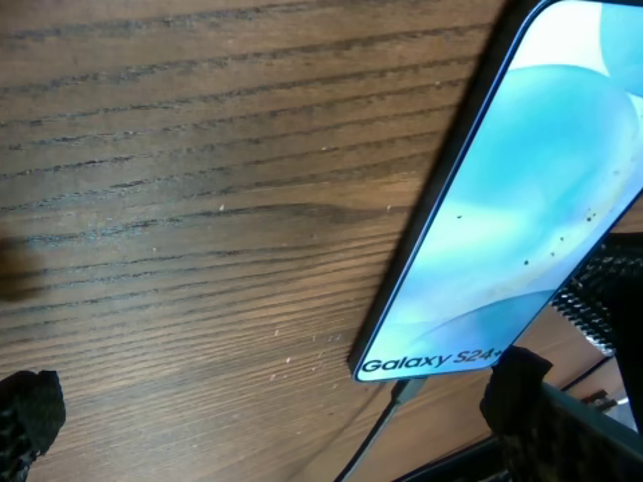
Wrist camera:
Where does the phone at (x=569, y=129) sit, left or right, with respect to the gripper?
Right.

3 centimetres forward along the gripper axis — would that still leave it short of the phone at (x=569, y=129)? Answer yes or no.
Yes.

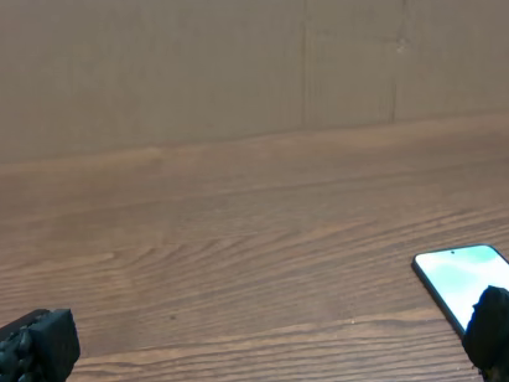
Where does the phone at (x=457, y=270) sit, left or right, with respect to the gripper?
Right.

30 centimetres forward along the gripper axis — would that still leave it short of the phone at (x=457, y=270)? Answer yes or no.
No.

